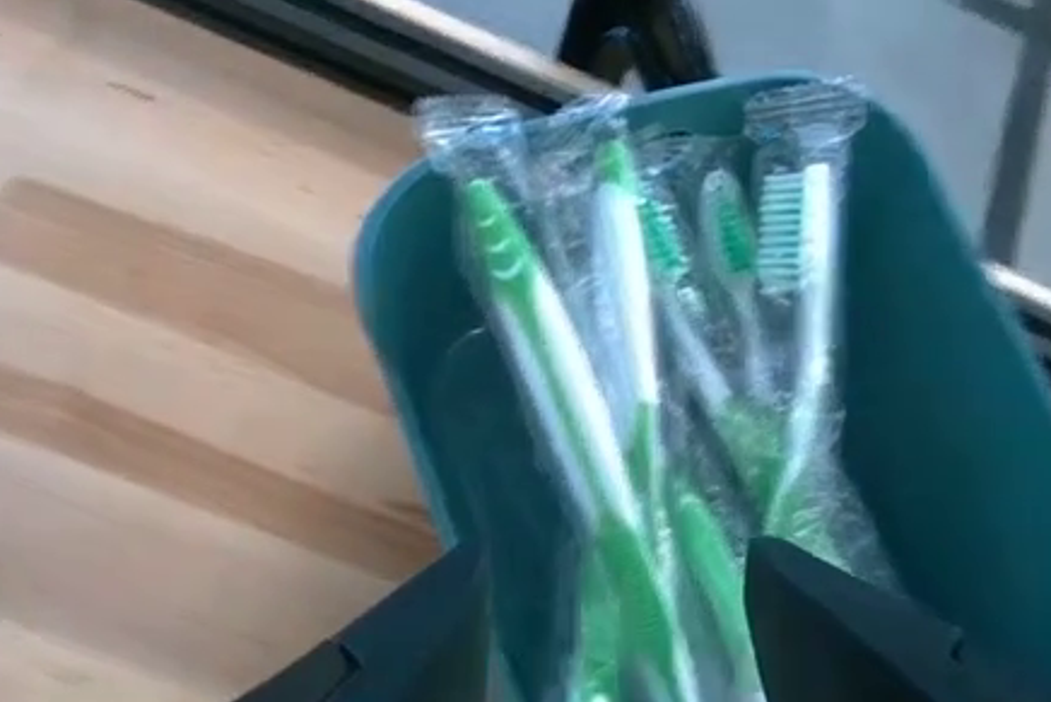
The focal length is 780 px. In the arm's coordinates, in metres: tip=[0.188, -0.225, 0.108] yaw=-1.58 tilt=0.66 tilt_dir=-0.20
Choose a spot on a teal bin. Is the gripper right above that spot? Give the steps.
Teal bin: pixel (977, 360)
Going straight down, the gripper lands at: (552, 602)
Gap right in the picture: about 0.103 m
Gap up in the picture: about 0.060 m
Picture right, in the arm's axes = (cos(yaw), sin(yaw)) = (cos(-1.58), sin(-1.58)) = (-0.009, -1.000)
Picture up, in the arm's axes = (-sin(yaw), cos(yaw)) = (1.000, -0.009)
Move = gap right * picture right + gap up * picture up = 0.103 * (-0.009, -1.000) + 0.060 * (1.000, -0.009) = (0.059, -0.104) m
Goal = tip + move = (0.188, -0.225) + (0.059, -0.104) = (0.247, -0.329) m
Length of the move = sqrt(0.059^2 + (-0.104)^2) = 0.120 m
Lined up (within 0.02 m)? 0.120 >= 0.02, so no
